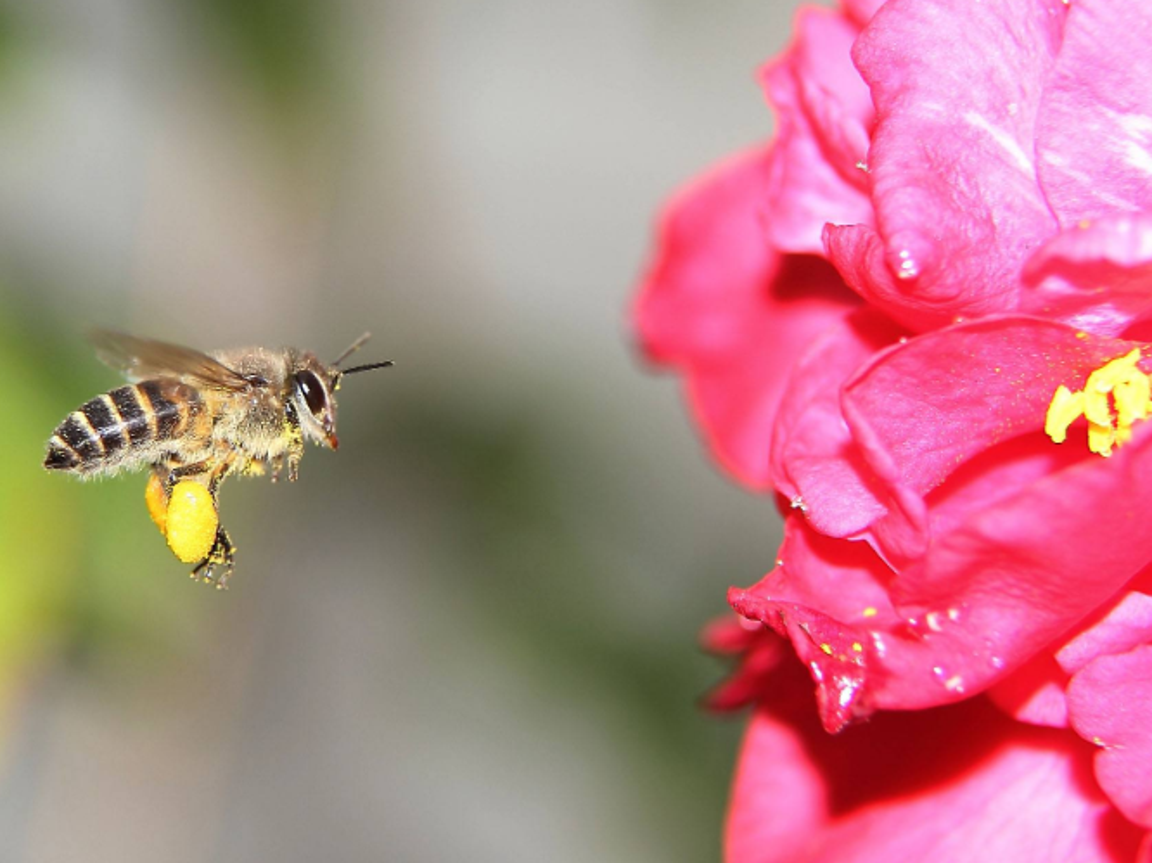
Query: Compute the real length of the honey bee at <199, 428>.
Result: 0.013 meters
